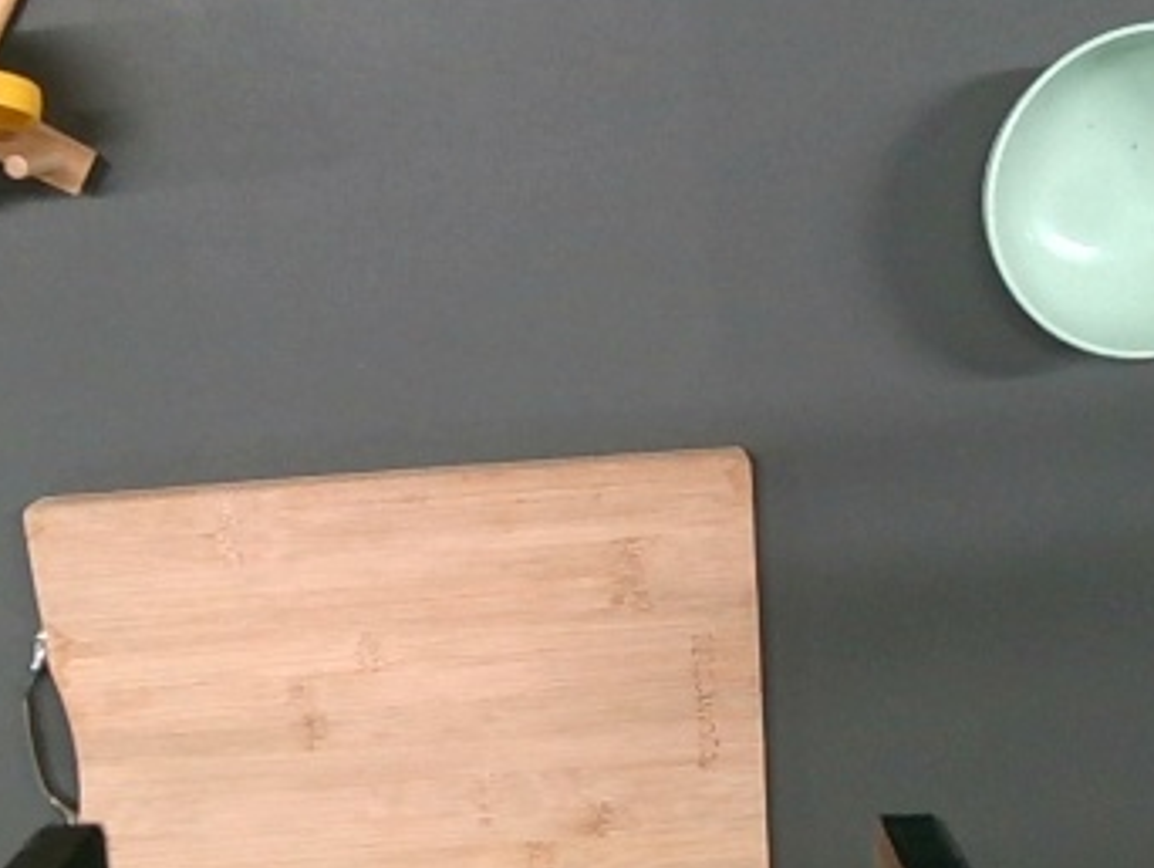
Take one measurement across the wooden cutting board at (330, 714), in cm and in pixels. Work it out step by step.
Physical size ~ 32.4 cm
Opposite edges: (72, 733), (759, 684)
Apparent size = sqrt((759 - 72)**2 + (733 - 684)**2) = 689 px
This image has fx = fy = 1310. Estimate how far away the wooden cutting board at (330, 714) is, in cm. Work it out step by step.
Distance = focal length * physical size / apparent size = 1310 * 32.4 / 689 = 61.6 cm
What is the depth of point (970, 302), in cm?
58.7
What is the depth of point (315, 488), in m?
0.591
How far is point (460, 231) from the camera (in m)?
0.578
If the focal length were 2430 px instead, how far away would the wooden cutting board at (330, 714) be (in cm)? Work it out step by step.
Distance = focal length * physical size / apparent size = 2430 * 32.4 / 689 = 114.3 cm
